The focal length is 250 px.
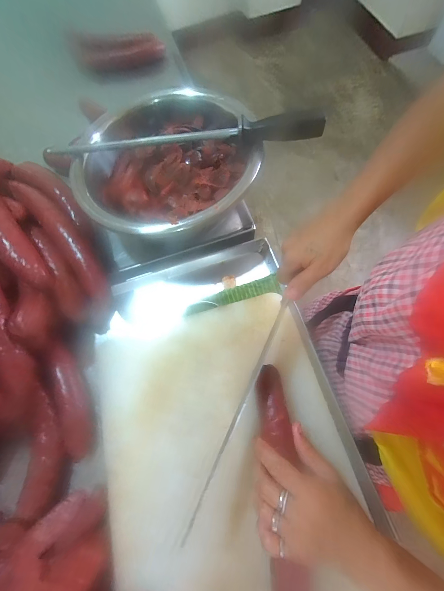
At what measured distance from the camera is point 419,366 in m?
0.18

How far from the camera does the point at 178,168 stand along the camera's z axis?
0.37 meters

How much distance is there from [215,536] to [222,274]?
348mm

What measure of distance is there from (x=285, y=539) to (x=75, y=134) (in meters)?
1.16

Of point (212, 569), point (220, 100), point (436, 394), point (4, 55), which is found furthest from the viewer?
point (4, 55)

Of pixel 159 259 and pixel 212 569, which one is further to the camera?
pixel 159 259

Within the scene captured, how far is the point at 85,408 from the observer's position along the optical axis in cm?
35.3

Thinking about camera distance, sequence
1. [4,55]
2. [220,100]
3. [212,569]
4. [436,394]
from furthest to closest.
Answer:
[4,55] → [220,100] → [212,569] → [436,394]

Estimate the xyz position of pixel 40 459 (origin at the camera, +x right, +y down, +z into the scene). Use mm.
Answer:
(-232, 210, 325)

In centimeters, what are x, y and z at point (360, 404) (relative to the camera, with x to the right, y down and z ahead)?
(13.6, 10.6, 24.0)

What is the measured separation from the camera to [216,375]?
0.34 m

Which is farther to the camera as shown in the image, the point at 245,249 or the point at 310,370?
the point at 245,249

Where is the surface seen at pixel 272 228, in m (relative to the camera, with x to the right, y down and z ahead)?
(0.304, -0.399, 1.444)

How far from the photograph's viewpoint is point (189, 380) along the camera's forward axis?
34.7 cm

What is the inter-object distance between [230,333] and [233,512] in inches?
8.21

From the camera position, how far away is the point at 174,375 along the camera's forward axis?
1.151 ft

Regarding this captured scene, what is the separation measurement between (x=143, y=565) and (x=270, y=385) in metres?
0.24

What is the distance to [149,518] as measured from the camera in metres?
0.30

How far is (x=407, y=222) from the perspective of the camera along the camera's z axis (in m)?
1.16

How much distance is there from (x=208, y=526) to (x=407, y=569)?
0.635ft

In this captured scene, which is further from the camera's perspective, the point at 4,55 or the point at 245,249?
the point at 4,55

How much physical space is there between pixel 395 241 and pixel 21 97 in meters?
1.60

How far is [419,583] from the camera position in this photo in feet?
0.69
